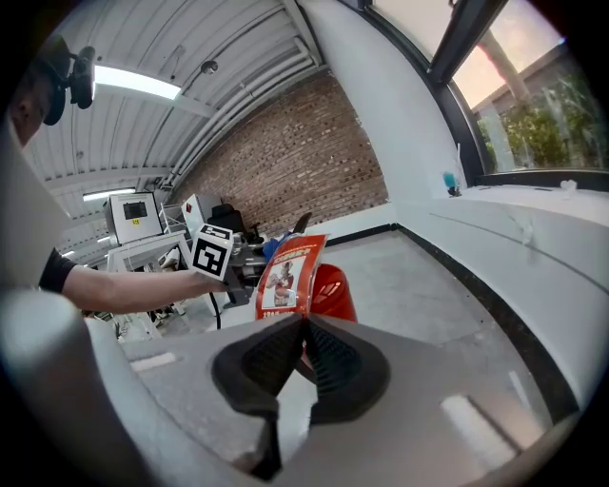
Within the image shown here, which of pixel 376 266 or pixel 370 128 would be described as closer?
pixel 376 266

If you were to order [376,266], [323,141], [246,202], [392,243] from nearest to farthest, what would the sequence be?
[376,266] < [392,243] < [323,141] < [246,202]

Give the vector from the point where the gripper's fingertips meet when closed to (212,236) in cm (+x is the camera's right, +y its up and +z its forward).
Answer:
(-14.1, 6.5, 10.0)

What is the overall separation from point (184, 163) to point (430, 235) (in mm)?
4031

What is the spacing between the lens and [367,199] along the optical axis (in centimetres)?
172.5

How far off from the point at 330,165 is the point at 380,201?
0.799m

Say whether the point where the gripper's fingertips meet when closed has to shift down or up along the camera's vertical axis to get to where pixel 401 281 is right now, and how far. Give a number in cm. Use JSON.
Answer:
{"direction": "down", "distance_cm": 15.8}

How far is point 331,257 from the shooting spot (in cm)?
155.0

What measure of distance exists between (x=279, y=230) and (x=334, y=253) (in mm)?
1054

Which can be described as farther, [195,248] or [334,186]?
[334,186]

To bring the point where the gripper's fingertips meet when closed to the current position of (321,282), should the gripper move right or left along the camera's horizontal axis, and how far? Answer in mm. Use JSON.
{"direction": "right", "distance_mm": 28}

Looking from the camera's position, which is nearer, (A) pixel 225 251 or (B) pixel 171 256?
(A) pixel 225 251

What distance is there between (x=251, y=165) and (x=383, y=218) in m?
2.145

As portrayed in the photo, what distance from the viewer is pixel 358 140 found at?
1.535 meters

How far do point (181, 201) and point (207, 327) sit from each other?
3.746 metres

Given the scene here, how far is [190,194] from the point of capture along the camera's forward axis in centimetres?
280.5

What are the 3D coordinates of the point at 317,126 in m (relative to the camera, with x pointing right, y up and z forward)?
(0.161, 1.586, 1.631)

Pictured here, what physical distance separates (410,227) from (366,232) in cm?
69.8

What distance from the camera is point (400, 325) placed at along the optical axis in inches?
17.96

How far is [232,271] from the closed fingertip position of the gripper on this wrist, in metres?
0.163

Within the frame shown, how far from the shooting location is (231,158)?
218.0 centimetres

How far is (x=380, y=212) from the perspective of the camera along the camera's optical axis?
1.694 metres

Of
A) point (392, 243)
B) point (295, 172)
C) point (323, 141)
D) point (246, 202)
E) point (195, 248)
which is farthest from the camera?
point (246, 202)

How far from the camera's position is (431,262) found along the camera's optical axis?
28.38 inches

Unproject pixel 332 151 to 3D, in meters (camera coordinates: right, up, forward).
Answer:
(0.356, 1.211, 1.683)

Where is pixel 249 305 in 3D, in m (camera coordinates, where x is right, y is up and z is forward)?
(-0.454, -0.506, 1.076)

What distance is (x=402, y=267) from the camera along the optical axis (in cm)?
82.2
